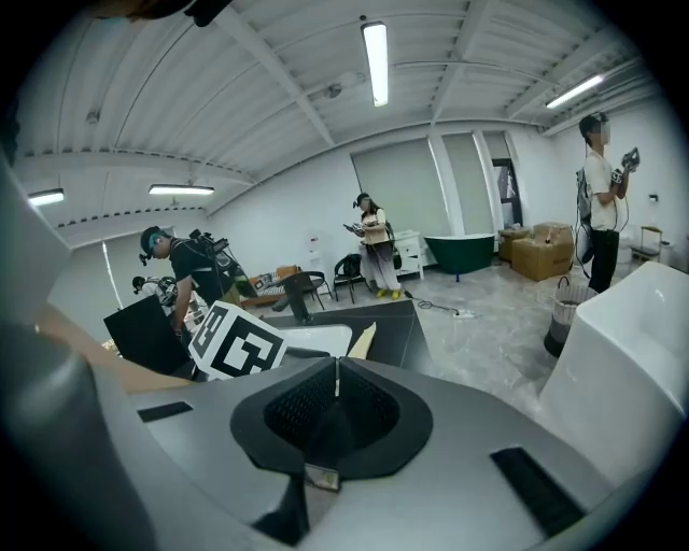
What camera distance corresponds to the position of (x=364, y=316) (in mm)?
531

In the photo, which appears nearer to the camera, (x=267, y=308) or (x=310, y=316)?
(x=310, y=316)

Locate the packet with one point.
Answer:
(361, 340)

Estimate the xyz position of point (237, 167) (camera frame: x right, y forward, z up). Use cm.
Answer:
(-192.6, 238.1, 205.0)

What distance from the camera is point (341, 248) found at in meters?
3.194

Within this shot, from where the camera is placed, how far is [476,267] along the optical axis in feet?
7.177

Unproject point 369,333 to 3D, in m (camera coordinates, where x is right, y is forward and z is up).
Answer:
(0.072, 0.393, -0.140)

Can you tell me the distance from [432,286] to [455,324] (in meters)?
0.963

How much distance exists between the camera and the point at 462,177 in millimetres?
2339

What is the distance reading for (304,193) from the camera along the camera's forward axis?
3.003m

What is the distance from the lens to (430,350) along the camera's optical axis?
3.792 feet

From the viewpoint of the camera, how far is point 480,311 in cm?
133.6

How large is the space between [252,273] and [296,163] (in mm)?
2730

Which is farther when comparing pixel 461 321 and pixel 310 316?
pixel 461 321

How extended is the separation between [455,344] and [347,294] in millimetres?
1958

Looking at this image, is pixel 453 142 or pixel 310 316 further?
pixel 453 142

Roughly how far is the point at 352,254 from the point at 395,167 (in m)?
1.878

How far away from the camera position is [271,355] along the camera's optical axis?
0.471 ft
